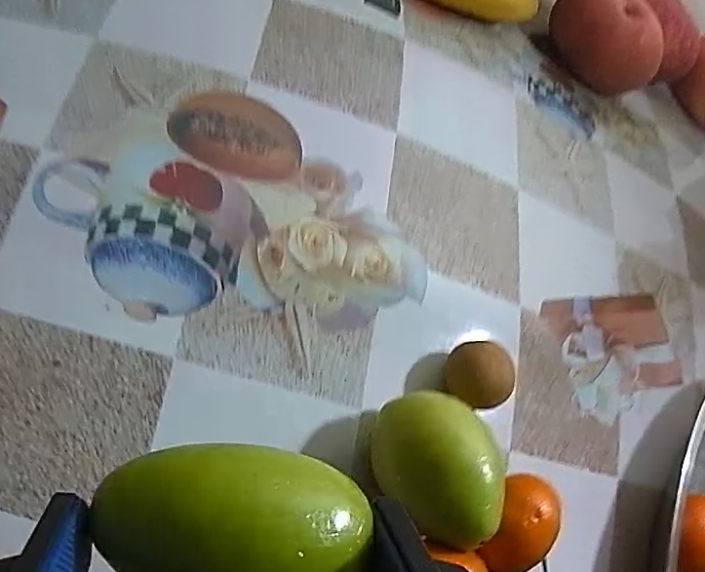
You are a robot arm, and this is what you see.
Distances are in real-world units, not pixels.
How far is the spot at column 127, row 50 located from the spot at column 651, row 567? The direct distance between the spot at column 127, row 50 and the spot at column 651, row 567 works out to 0.327 m.
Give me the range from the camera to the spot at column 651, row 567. Relative to the camera, the spot at column 651, row 567 sits at a depth of 0.236 m.
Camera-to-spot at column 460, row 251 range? The camera is separated from the spot at column 460, row 251 by 0.252 m.
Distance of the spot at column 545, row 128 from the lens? The camera sees the spot at column 545, row 128 at a depth of 0.310 m.
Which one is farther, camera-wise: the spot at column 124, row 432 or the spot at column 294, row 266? Of the spot at column 124, row 432 and the spot at column 294, row 266, the one sitting further away is the spot at column 294, row 266.
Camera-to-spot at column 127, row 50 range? The estimated depth of the spot at column 127, row 50 from the camera is 0.224 m.
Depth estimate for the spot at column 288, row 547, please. In camera coordinates, the spot at column 288, row 547 has a depth of 0.100 m.
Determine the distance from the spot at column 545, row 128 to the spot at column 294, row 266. distance from the spot at column 545, row 128 to the spot at column 294, row 266 is roughly 0.179 m
